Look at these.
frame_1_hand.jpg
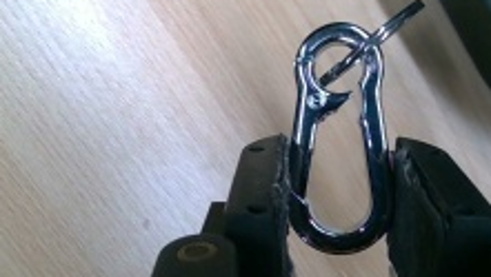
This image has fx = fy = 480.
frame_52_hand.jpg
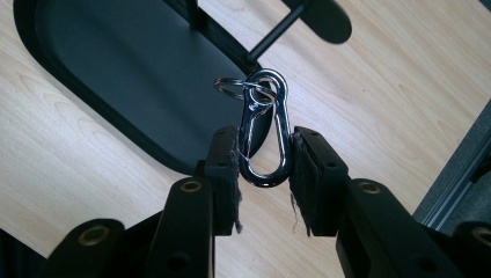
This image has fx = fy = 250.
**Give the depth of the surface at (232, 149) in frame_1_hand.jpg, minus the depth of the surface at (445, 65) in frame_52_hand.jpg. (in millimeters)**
-205 millimeters

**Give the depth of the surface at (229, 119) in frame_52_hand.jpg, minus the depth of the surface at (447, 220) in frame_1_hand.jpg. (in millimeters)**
235 millimeters

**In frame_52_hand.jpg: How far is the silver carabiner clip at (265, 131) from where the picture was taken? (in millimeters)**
About 307 millimeters

